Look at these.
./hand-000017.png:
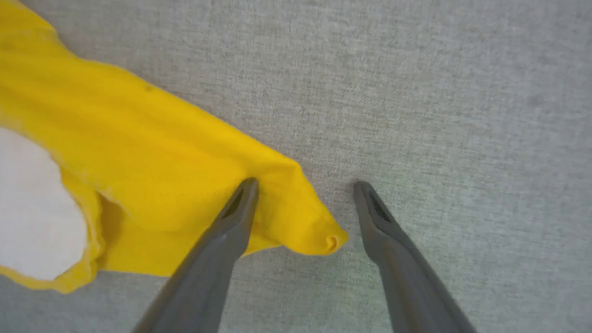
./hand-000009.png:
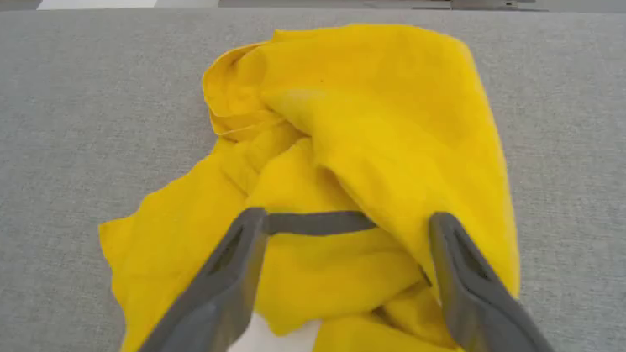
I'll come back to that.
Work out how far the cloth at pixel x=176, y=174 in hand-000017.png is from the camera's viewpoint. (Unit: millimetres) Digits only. 99
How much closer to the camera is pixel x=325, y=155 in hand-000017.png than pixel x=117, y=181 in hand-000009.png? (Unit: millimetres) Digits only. 128
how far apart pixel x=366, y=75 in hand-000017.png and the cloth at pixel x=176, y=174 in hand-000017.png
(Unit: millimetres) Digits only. 85
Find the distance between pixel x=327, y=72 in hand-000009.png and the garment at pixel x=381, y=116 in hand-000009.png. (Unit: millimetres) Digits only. 50
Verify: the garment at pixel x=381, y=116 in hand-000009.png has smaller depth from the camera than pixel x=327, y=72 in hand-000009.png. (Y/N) Y
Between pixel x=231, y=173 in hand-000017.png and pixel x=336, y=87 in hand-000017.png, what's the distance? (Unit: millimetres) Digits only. 55
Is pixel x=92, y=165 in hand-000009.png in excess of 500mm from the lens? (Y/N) N
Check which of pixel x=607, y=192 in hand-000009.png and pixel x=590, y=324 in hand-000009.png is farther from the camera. pixel x=607, y=192 in hand-000009.png
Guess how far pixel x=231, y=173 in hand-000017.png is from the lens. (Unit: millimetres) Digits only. 103
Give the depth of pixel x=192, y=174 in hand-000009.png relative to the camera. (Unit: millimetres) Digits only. 201
